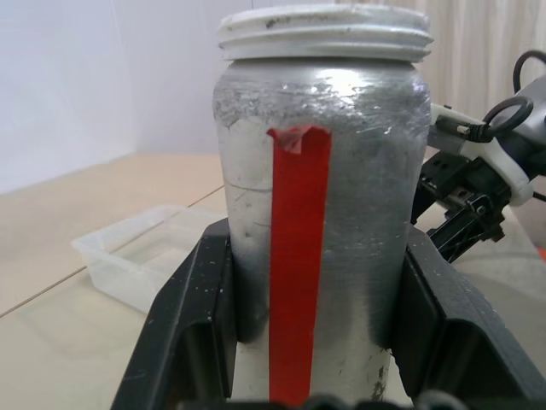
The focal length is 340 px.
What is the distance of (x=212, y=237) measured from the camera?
0.077 metres

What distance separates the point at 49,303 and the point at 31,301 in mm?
16

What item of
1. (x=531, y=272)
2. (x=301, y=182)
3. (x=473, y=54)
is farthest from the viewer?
(x=473, y=54)

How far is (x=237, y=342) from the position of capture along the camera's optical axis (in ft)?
0.269

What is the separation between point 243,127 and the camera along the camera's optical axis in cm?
6.1

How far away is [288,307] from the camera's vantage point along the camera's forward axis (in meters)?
0.066

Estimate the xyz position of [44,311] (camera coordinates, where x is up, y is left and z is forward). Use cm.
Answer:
(-8.1, 17.7, 25.7)

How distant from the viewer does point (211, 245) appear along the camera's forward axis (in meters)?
0.075

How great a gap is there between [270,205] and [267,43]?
0.028m

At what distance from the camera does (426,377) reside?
0.211 ft

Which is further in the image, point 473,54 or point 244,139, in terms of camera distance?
point 473,54

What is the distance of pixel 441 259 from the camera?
70 mm

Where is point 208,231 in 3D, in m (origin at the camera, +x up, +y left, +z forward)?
(-0.006, 0.015, 0.080)

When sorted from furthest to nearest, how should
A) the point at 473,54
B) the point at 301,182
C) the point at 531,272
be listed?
the point at 473,54
the point at 531,272
the point at 301,182

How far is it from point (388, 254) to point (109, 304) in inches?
10.08

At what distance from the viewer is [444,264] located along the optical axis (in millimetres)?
69

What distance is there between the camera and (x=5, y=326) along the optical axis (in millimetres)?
243

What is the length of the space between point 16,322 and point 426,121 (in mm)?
305

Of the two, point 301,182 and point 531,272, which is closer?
point 301,182

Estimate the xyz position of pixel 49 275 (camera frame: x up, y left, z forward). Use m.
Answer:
(-0.062, 0.202, 0.300)

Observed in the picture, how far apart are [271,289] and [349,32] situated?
0.048 meters
